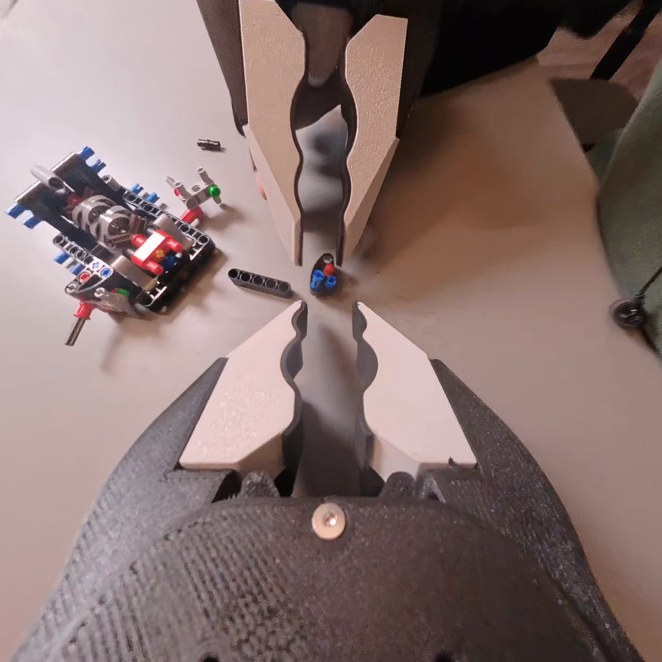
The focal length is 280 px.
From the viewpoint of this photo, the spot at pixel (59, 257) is 17.2 cm away.
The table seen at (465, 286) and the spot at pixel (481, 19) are 22.2 cm apart.
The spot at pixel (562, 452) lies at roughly 13.9 cm from the camera.
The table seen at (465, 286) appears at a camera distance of 16.9 cm.
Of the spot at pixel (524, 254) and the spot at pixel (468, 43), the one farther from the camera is the spot at pixel (468, 43).
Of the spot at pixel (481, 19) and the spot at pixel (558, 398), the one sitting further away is the spot at pixel (481, 19).
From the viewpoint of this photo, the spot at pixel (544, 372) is 15.2 cm away.
